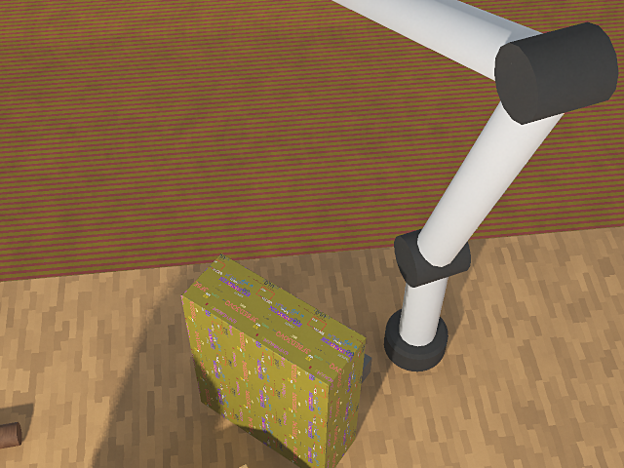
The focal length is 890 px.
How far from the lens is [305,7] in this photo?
277.8cm

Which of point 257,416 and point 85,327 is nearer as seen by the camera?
point 257,416

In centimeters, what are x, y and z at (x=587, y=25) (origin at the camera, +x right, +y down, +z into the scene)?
(17.8, -13.5, 57.4)

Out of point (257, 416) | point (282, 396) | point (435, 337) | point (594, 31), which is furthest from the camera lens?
point (435, 337)

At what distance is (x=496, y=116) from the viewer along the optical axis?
2.076ft

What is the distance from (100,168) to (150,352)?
4.638 ft

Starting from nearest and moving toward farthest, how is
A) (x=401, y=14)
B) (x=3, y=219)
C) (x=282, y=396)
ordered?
(x=401, y=14), (x=282, y=396), (x=3, y=219)

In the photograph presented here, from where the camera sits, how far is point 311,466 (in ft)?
3.003

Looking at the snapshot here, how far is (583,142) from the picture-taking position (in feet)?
7.952

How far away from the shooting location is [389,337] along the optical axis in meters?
0.999

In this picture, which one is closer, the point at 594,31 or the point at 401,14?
the point at 594,31

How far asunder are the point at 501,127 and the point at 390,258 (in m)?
0.494

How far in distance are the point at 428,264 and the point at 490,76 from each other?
276 millimetres

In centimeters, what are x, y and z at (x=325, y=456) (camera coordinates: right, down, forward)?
(1.3, 22.0, 87.5)

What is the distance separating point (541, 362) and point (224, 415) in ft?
1.202

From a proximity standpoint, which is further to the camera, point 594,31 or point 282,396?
point 282,396

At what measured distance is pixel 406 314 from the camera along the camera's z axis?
959 millimetres

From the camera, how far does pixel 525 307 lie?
3.497 feet

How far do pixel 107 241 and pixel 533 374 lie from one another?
1419 mm

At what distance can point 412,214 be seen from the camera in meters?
2.261

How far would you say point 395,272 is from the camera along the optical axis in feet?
3.598

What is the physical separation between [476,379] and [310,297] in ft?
0.716

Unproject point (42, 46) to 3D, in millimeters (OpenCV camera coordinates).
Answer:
(-806, -561, 2653)
